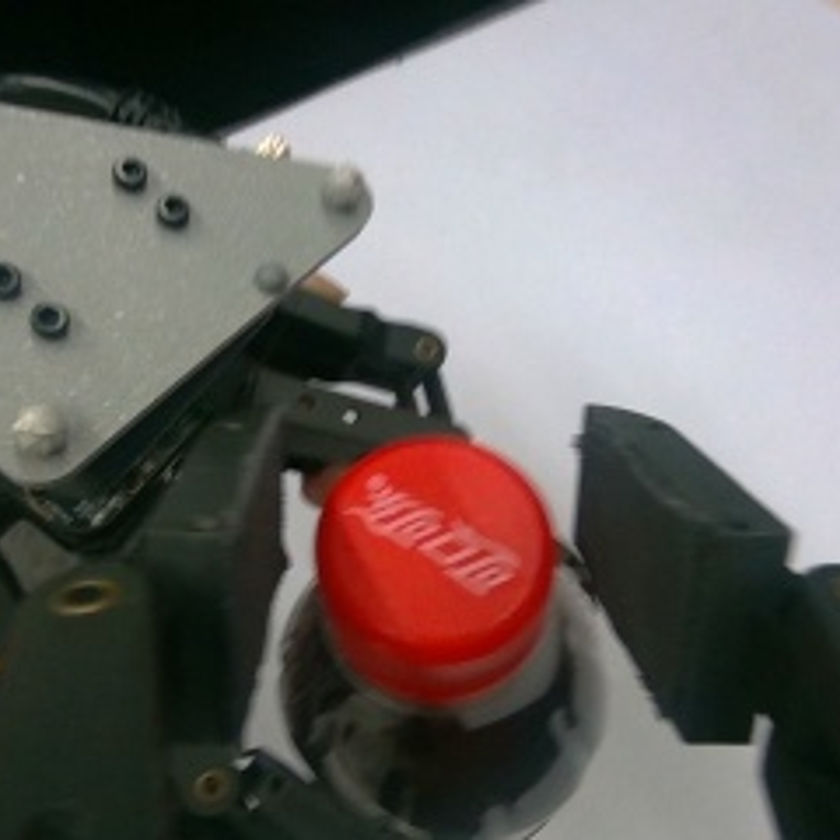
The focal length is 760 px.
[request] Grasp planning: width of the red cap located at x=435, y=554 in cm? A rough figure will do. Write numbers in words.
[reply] three centimetres
